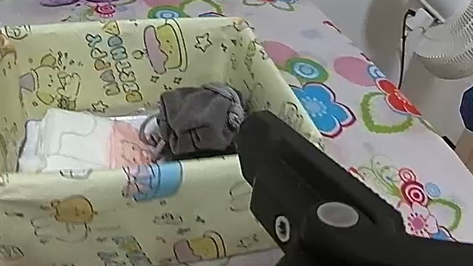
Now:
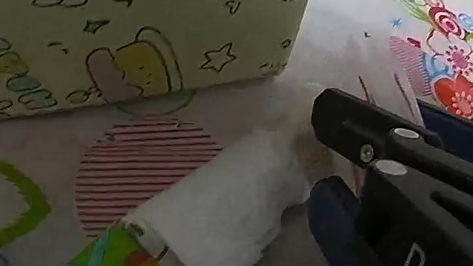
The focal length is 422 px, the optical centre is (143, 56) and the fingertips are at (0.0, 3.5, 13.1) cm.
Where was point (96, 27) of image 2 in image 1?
[183, 231]
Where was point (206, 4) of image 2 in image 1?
[243, 219]
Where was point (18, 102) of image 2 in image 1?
[129, 263]
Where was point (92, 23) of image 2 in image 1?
[181, 230]
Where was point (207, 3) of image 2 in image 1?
[244, 219]
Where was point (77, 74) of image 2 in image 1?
[167, 251]
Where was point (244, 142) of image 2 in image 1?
out of view
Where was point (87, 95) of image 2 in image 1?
[170, 260]
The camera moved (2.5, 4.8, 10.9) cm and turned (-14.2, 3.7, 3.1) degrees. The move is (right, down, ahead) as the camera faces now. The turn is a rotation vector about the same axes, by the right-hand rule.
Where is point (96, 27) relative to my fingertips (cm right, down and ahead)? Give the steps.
Match in image 1: (183, 231)
Lens distortion: too large to triangulate
Depth by eye ≈ 12.6 cm
Right of the camera = (x − centre x) × depth ÷ focal length = (96 − 143) × 12.6 ÷ 422 = -1.4 cm
Down from the camera = (y − centre y) × depth ÷ focal length = (27 − 56) × 12.6 ÷ 422 = -0.9 cm
From the fingertips = (right, down, depth) − fingertips = (-1.4, -0.9, 12.6) − (0.0, 3.5, 13.1) = (-1.4, -4.4, -0.5) cm
Would closing now pinch that exact spot? no
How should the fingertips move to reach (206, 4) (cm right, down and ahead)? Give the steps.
Match in image 1: (243, 219)
Lens distortion: too large to triangulate
Depth by eye ≈ 12.9 cm
Right of the camera = (x − centre x) × depth ÷ focal length = (206 − 143) × 12.9 ÷ 422 = 1.9 cm
Down from the camera = (y − centre y) × depth ÷ focal length = (4 − 56) × 12.9 ÷ 422 = -1.6 cm
From the fingertips = (right, down, depth) − fingertips = (1.9, -1.6, 12.9) − (0.0, 3.5, 13.1) = (1.9, -5.1, -0.2) cm
Would closing now pinch that exact spot? no
